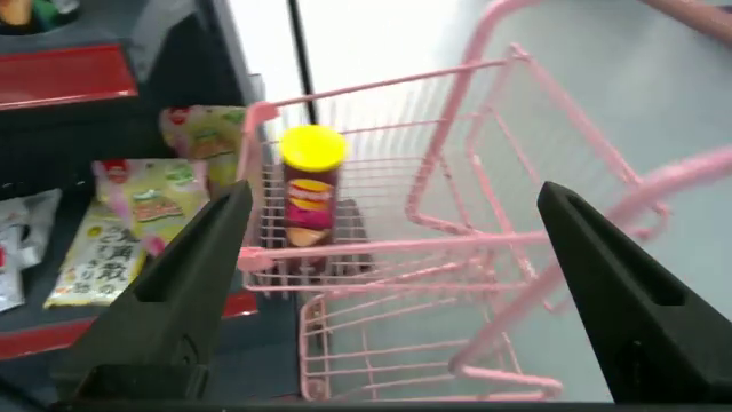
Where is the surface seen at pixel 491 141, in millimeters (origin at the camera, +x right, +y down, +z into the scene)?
(584, -299, 1704)

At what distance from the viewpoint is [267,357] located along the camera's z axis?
912 mm

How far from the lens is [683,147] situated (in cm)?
169.4

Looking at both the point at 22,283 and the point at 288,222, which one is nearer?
the point at 288,222

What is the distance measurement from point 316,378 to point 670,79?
240.2 cm

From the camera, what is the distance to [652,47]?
2.25 m

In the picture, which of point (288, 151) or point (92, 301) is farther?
point (92, 301)

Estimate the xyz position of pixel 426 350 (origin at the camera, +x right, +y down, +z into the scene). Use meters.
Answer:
(0.171, 0.388, 1.012)

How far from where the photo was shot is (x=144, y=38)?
320 millimetres

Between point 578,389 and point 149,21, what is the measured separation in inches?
46.74

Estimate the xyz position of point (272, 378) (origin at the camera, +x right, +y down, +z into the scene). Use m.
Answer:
(-0.212, 0.403, 0.883)

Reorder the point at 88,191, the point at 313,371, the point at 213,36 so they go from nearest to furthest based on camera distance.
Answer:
1. the point at 213,36
2. the point at 88,191
3. the point at 313,371

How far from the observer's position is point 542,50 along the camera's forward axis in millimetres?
2259

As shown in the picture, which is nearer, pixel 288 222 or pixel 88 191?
pixel 288 222

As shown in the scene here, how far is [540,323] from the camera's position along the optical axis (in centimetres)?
109.2

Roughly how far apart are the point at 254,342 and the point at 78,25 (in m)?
0.79

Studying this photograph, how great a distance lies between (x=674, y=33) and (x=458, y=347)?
2609 millimetres

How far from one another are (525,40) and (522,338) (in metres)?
1.98

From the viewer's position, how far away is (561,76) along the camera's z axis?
81.62 inches

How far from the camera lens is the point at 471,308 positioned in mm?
1094

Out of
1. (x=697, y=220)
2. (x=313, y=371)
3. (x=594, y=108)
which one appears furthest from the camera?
(x=594, y=108)

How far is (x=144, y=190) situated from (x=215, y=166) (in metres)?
0.14

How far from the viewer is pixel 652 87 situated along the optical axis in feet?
6.55
